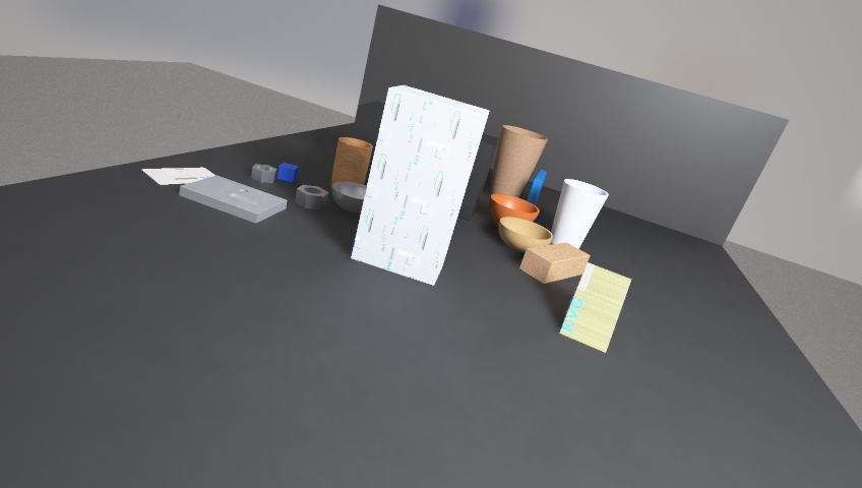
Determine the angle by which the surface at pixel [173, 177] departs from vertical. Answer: 90°.
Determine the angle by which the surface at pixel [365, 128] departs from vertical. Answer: 0°.
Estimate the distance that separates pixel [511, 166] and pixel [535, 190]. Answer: 6.5 centimetres.
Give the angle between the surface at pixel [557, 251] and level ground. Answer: 0°.
